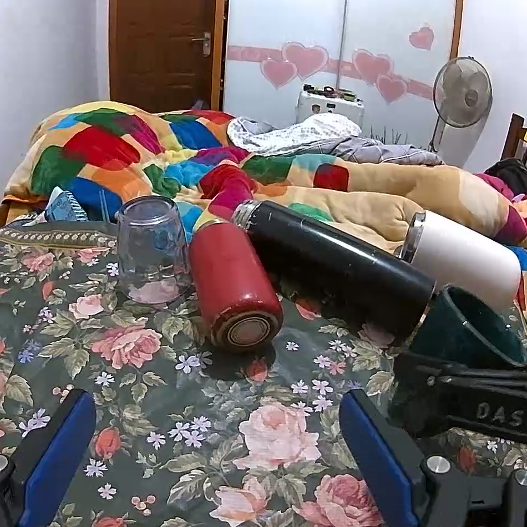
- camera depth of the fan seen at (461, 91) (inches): 44.9
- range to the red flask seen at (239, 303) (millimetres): 235
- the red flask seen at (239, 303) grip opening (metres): 0.056
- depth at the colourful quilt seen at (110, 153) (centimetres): 65.0
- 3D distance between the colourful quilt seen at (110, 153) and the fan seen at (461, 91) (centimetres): 171.2
